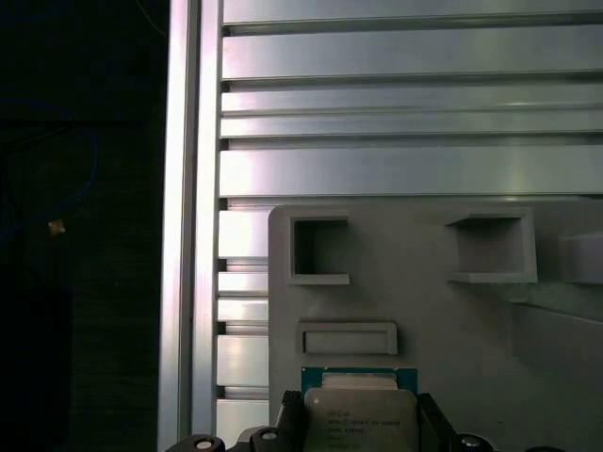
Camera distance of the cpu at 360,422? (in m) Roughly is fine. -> I'd estimate 0.12 meters.
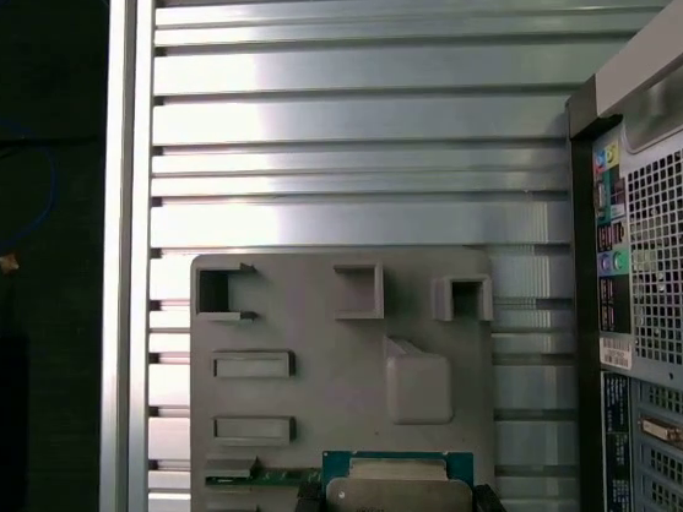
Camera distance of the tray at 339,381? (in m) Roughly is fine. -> I'd estimate 0.34 meters.
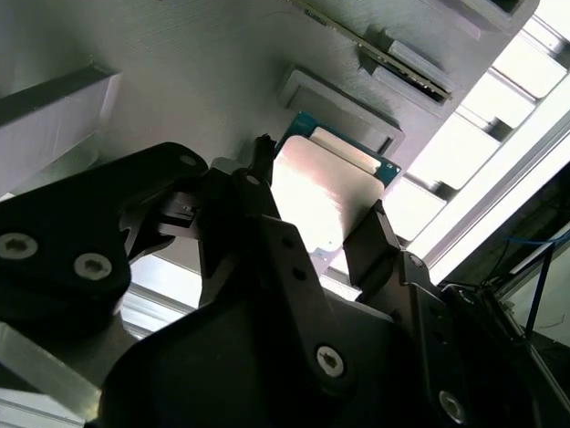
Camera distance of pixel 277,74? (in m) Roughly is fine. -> I'd estimate 0.16 meters.
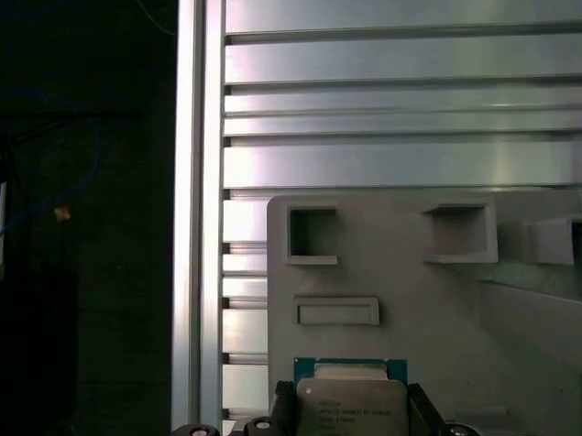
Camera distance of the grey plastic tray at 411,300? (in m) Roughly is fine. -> I'd estimate 0.25 meters.
